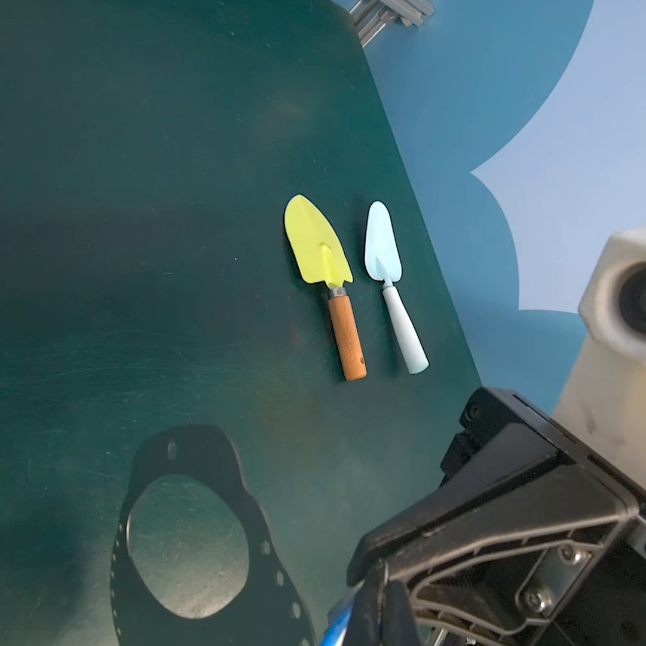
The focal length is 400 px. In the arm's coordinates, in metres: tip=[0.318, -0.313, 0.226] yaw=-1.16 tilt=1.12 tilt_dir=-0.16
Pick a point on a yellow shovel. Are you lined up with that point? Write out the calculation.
Yellow shovel: at (317, 248)
Where the gripper would land, going straight down: (87, 579)
Gap right in the image ≈ 0.129 m
Gap up in the image ≈ 0.276 m
Image right, in the arm's axes = (cos(yaw), sin(yaw)) = (cos(-1.16), sin(-1.16)) = (0.399, -0.917)
Image up, in the arm's axes = (-sin(yaw), cos(yaw)) = (0.917, 0.399)
Move = gap right × image right + gap up × image up = 0.129 × (0.399, -0.917) + 0.276 × (0.917, 0.399) = (0.305, -0.008) m
Target = tip + move = (0.318, -0.313) + (0.305, -0.008) = (0.623, -0.321) m
Distance to move = √(0.305² + (-0.008)²) = 0.305 m
Lined up (within 0.02 m)? 0.305 ≥ 0.02, so no
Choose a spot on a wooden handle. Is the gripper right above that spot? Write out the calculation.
Wooden handle: at (337, 303)
Where the gripper would land, going straight down: (87, 579)
Gap right in the image ≈ 0.153 m
Gap up in the image ≈ 0.224 m
Image right, in the arm's axes = (cos(yaw), sin(yaw)) = (cos(-1.16), sin(-1.16)) = (0.399, -0.917)
Image up, in the arm's axes = (-sin(yaw), cos(yaw)) = (0.917, 0.399)
Move = gap right × image right + gap up × image up = 0.153 × (0.399, -0.917) + 0.224 × (0.917, 0.399) = (0.266, -0.051) m
Target = tip + move = (0.318, -0.313) + (0.266, -0.051) = (0.584, -0.364) m
Distance to move = √(0.266² + (-0.051)²) = 0.271 m
Lined up (within 0.02 m)? 0.271 ≥ 0.02, so no
